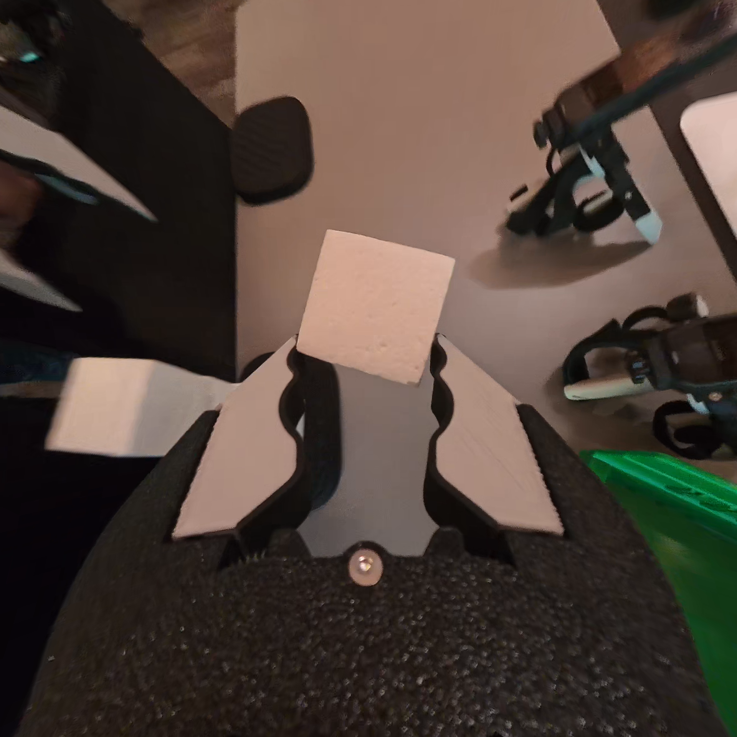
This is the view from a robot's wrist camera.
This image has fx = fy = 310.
Find the distance between the surface at column 446, row 178 and the surface at column 493, row 46. (in centimetres)
roughly 23.6cm
camera to the surface at column 151, row 394 distance pls
(in centimetres)
Roughly 16.1cm.
Give the depth of the surface at column 466, row 50 relative to the camera. (in centimetres)
Depth: 46.3cm.
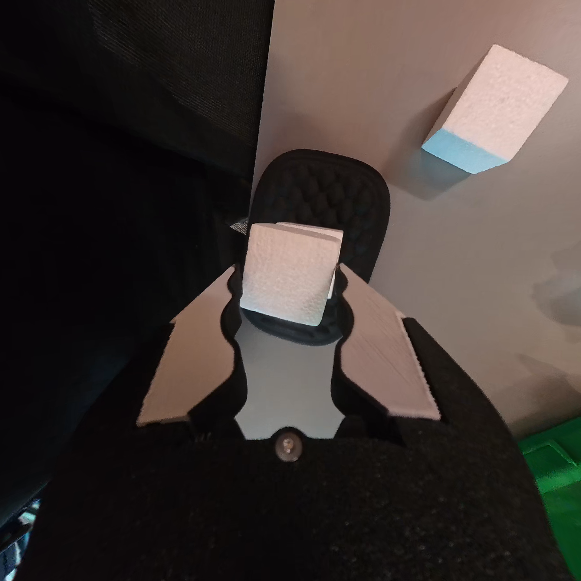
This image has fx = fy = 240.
Find the distance between the surface at column 555, row 50 and the surface at column 168, row 13. (in centimetres)
roughly 26.3cm
camera to the surface at column 189, row 42 distance pls
(in centimetres)
Roughly 16.2cm.
Give the depth of the surface at column 261, row 324 relative to the camera. (in centimetres)
Depth: 26.2cm.
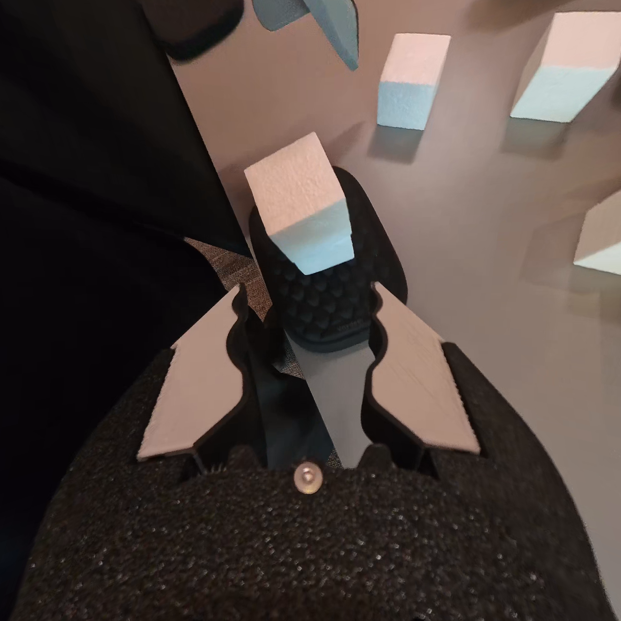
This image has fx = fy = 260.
Find the distance between the surface at column 472, row 246 and the surface at column 383, row 80. (in centimetres)
roughly 16.8cm
camera to the surface at column 383, row 80 distance pls
(in centimetres)
Roughly 23.0cm.
Give the depth of the surface at column 472, row 246 relative to the camera. (in centimetres)
Depth: 24.0cm.
